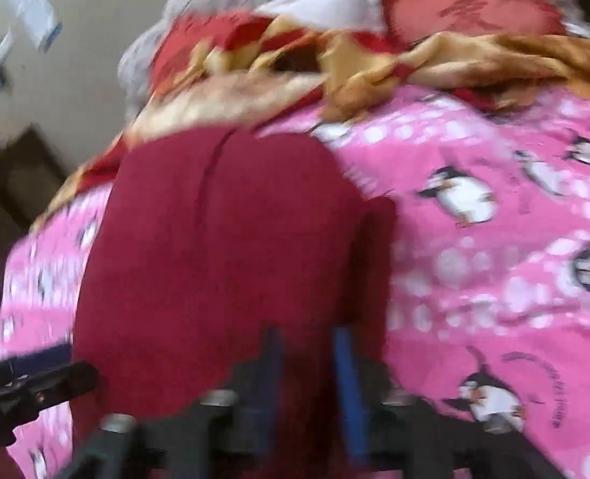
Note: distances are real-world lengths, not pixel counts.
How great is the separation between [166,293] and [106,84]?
147.6cm

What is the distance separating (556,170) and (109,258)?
1.199ft

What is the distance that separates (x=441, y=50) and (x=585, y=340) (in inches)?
12.53

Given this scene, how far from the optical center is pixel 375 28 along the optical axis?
587mm

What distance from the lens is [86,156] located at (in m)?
1.491

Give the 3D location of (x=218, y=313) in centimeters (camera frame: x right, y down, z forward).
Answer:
(-3.7, 3.5, 15.4)

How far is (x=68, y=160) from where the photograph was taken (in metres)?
1.522

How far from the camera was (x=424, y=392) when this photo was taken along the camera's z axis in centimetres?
14.4

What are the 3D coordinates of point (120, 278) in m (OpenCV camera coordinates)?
(-0.107, 0.023, 0.182)

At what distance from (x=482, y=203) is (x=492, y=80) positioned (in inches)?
8.39

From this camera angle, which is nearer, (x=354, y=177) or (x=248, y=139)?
(x=248, y=139)

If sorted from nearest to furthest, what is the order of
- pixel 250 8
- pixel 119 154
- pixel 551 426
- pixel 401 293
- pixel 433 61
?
pixel 551 426 → pixel 401 293 → pixel 433 61 → pixel 119 154 → pixel 250 8

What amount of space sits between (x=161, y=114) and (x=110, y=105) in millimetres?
1274

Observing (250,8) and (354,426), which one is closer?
(354,426)

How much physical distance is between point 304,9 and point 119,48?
3.097 ft

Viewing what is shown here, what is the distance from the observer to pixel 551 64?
228 millimetres

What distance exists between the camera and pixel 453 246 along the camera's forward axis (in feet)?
0.584

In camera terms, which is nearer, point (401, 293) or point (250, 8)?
point (401, 293)

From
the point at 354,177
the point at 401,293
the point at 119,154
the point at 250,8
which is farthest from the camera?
the point at 250,8

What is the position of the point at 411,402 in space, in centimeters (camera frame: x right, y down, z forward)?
(2.9, 4.0, 7.2)

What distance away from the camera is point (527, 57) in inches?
9.55

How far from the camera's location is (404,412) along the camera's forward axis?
0.224 ft

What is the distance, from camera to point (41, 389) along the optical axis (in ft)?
0.391
